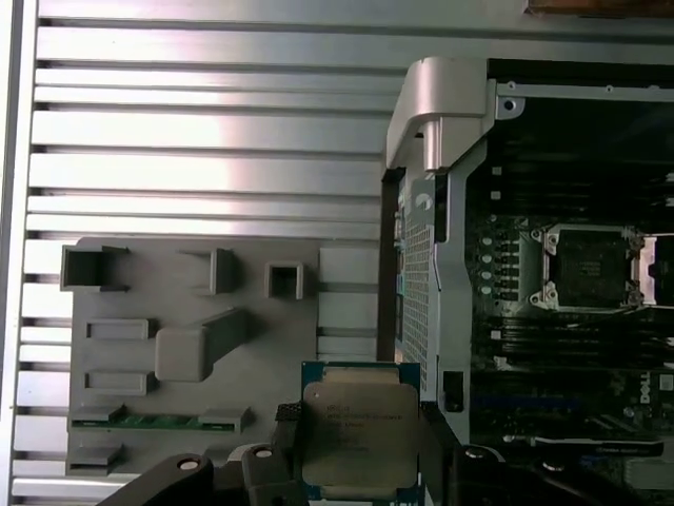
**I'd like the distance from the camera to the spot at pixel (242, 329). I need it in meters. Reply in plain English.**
Looking through the camera, the spot at pixel (242, 329) is about 0.358 meters away.

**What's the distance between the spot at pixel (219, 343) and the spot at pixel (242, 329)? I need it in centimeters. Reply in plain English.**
Straight-line distance, the spot at pixel (219, 343) to the spot at pixel (242, 329): 7.7 centimeters.

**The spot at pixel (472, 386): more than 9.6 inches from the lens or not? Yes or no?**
Yes.

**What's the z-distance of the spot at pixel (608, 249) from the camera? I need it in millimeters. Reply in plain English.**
Measured from the camera, the spot at pixel (608, 249) is 353 millimeters away.

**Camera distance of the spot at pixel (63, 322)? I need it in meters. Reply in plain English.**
The range from the camera to the spot at pixel (63, 322) is 0.377 meters.

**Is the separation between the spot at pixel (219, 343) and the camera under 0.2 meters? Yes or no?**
No.

